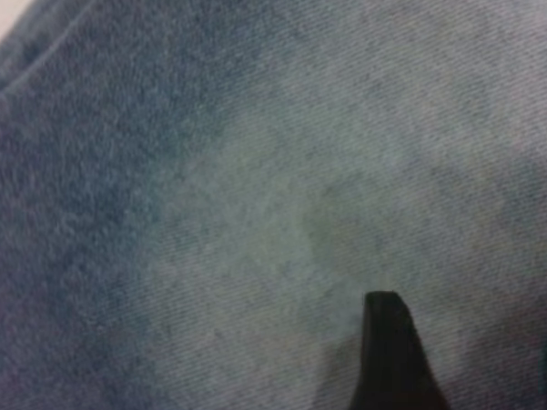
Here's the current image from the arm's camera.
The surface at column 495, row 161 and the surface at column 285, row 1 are 72 mm apart.
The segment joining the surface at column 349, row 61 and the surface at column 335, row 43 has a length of 7 mm.
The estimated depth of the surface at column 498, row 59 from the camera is 145 mm.
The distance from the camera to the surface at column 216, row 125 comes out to 158 mm.
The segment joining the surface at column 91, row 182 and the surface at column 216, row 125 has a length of 40 mm.
